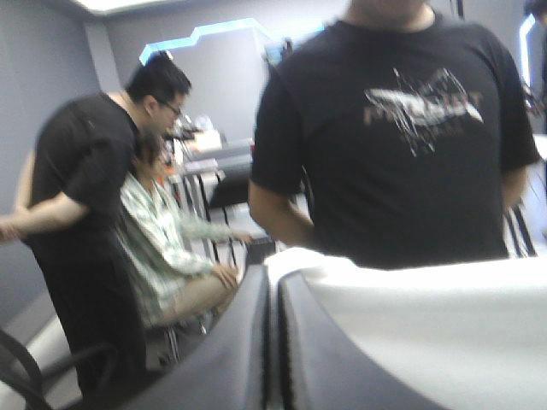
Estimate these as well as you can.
Query: Which image half, right or left, should the arm drop a lid in so it shares a side with the part of the T-shirt at 405,127?
Result: Right
Query: Would tapping the shirt at 152,226 from the right move it closer to the middle of the image?
Result: No
Query: Would a gripper entering from the right border of the photo reach the shirt at 152,226 sooner than one entering from the left border?
Result: No
